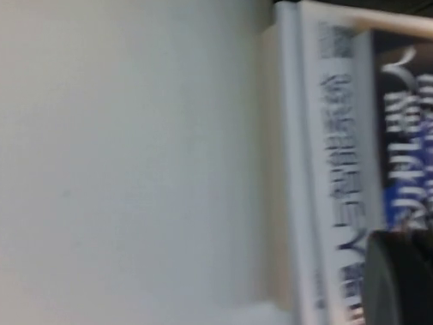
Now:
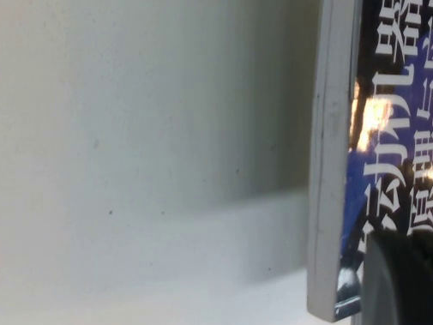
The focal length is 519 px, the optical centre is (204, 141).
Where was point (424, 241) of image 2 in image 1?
on the gripper
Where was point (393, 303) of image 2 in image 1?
on the gripper
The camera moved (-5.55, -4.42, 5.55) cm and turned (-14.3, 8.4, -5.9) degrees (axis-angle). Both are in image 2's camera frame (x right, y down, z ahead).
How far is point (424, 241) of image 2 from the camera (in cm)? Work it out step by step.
In image 1: it moves with the camera, so can't triangulate
Depth ≈ 10.4 cm
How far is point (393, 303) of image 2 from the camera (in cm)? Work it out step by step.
In image 1: it moves with the camera, so can't triangulate
Depth ≈ 8.8 cm
